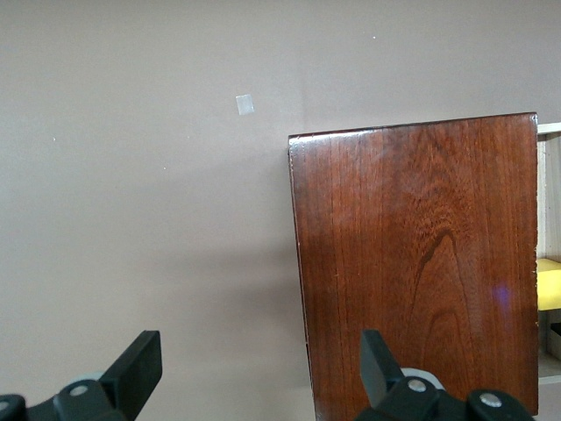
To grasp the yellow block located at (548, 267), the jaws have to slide right.
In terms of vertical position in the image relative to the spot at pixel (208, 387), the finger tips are further up.
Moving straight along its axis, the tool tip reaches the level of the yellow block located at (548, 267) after 25.2 cm.
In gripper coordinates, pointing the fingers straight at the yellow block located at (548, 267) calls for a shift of 33.8 cm right and 2.6 cm down.
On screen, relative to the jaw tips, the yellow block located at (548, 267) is higher.
